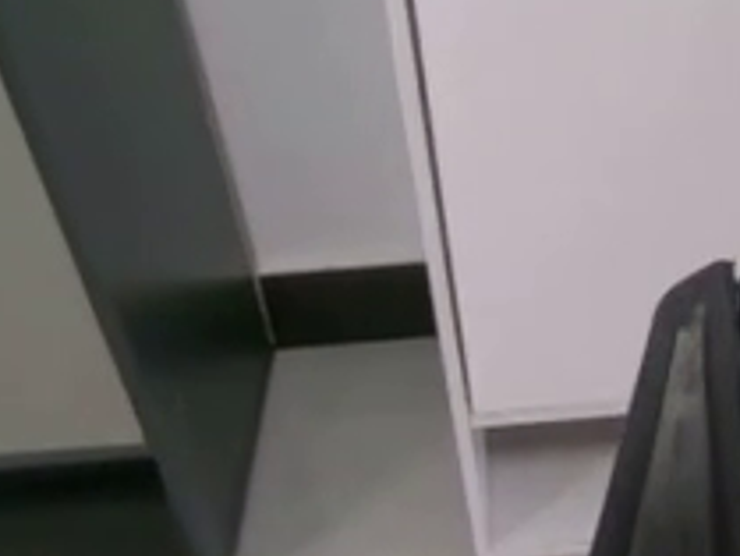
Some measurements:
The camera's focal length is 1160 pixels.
### Which of the surface at (550, 104) or the surface at (281, 536) is the shorter distance from the camera?
the surface at (550, 104)

### Find the real distance, not the image one, between the surface at (550, 104) and the surface at (380, 253).
41 cm

### Is the distance from the camera to the surface at (185, 30) greater than the distance to the surface at (660, 58)? Answer yes or no.
yes

